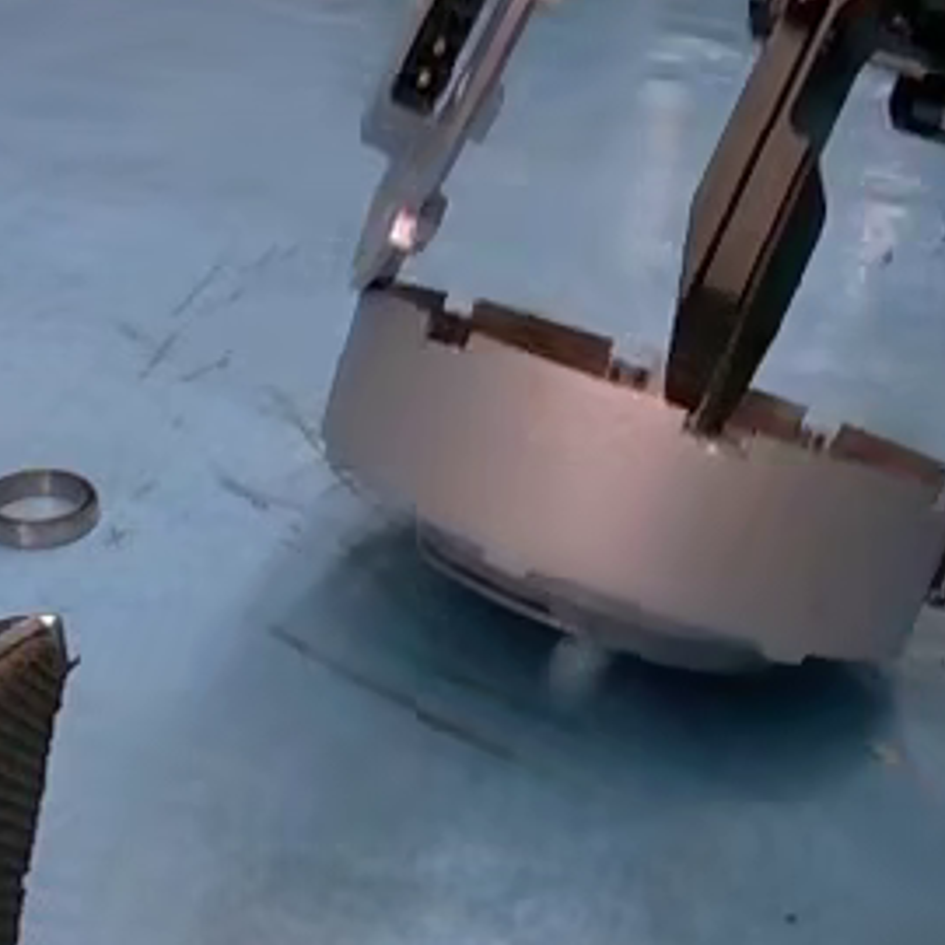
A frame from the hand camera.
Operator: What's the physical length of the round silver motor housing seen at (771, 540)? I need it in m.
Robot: 0.088m end to end.
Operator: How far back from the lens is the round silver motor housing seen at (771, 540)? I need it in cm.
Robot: The depth is 17.6cm.
